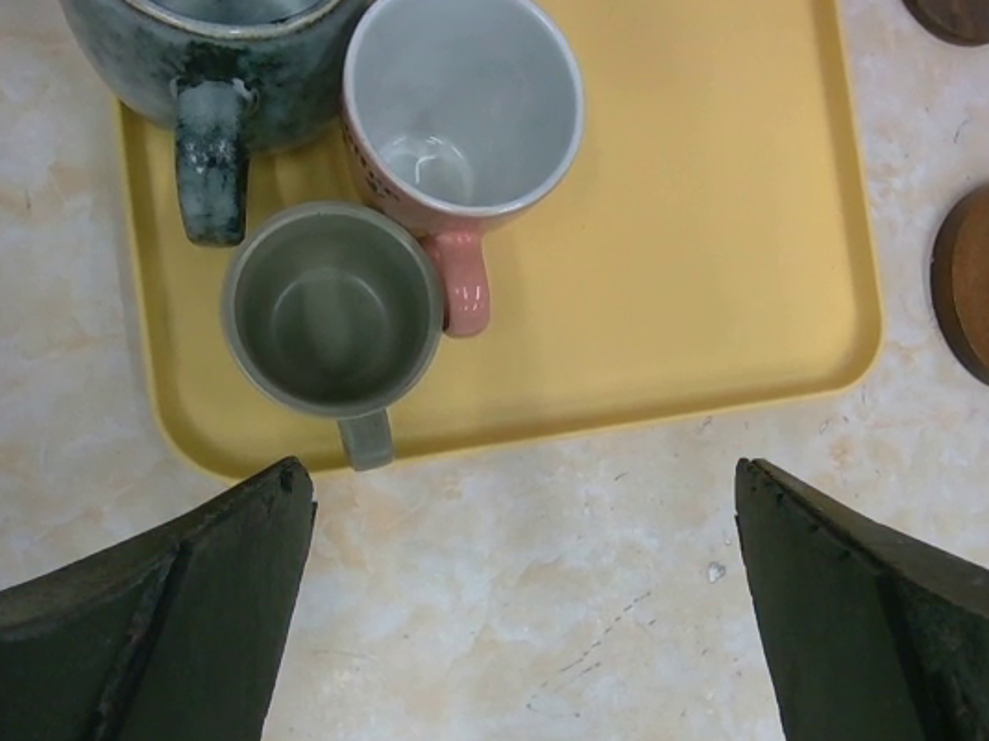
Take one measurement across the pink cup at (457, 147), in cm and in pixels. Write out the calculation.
Real span ≈ 6.1 cm
Endpoints: (342, 86), (546, 195)
Span in pixels = √((546 − 342)² + (195 − 86)²) = 231 px
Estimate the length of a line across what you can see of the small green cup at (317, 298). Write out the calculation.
Real span ≈ 6.6 cm
Endpoints: (247, 240), (419, 381)
Span in pixels = √((419 − 247)² + (381 − 240)²) = 222 px
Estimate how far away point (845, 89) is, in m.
0.334
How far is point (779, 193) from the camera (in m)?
0.330
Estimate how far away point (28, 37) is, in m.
0.248
